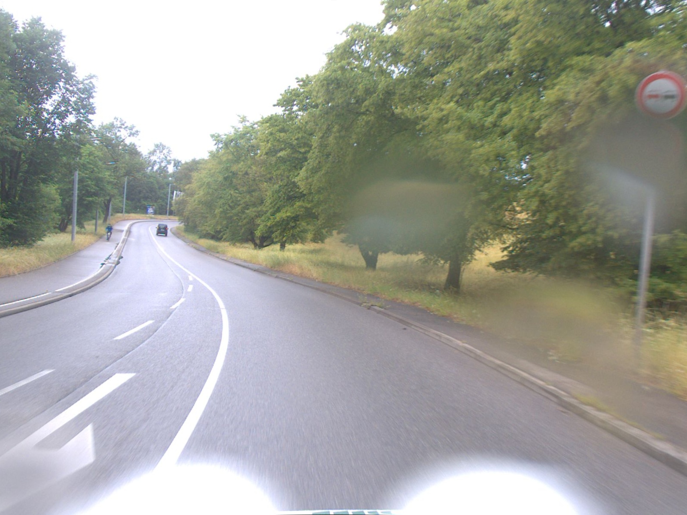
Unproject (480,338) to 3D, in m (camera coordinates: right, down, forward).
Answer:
(2.41, 1.36, 12.29)

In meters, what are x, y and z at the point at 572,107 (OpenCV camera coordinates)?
(4.11, -2.57, 12.51)

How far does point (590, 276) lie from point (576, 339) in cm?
250

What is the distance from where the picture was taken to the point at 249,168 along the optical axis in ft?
220

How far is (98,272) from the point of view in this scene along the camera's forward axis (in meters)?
31.8

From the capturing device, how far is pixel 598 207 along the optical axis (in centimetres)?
1186

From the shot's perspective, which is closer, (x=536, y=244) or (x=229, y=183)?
(x=536, y=244)

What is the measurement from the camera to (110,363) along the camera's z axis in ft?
30.4

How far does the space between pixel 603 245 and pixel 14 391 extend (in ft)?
32.8

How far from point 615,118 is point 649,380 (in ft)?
15.2

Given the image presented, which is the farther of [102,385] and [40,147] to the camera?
[40,147]

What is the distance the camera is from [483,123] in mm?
15626

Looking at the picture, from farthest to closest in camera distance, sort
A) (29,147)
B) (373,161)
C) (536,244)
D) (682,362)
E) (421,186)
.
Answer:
(29,147) → (373,161) → (421,186) → (536,244) → (682,362)

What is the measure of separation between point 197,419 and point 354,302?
13.9 m

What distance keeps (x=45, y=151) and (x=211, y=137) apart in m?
27.8

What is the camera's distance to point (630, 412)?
648 cm

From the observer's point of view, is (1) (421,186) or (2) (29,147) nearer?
(1) (421,186)

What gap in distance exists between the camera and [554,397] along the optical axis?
7.50m

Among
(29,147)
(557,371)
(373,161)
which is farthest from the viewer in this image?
(29,147)

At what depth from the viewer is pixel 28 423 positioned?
610 centimetres

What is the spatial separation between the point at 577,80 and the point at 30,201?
40.7 m

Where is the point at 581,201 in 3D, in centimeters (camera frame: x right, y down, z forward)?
(444, -100, 1300)

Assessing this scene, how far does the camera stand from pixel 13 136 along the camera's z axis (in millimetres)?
41513
